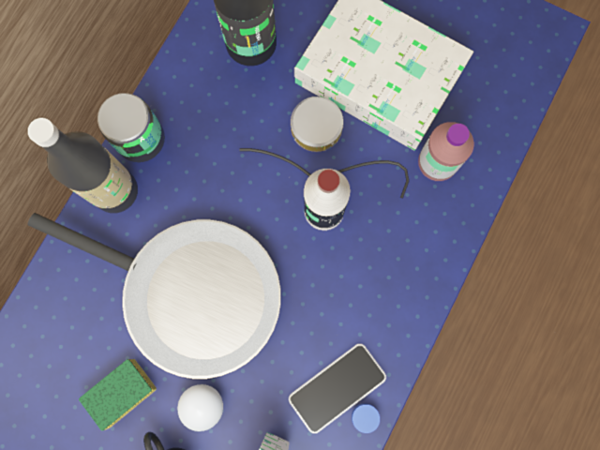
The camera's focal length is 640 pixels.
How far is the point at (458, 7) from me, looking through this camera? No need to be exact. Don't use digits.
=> forty-four inches
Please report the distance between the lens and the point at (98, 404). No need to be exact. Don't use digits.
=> thirty-eight inches
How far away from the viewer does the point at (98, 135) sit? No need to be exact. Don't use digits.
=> sixty-nine inches
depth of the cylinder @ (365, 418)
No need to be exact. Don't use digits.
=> thirty-eight inches
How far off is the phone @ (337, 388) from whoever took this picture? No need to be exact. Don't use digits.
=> thirty-nine inches
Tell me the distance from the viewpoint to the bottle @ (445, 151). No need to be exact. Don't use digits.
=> thirty-seven inches
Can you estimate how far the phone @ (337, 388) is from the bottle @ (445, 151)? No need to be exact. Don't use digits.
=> sixteen inches
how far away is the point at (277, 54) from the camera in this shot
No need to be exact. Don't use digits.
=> forty-three inches
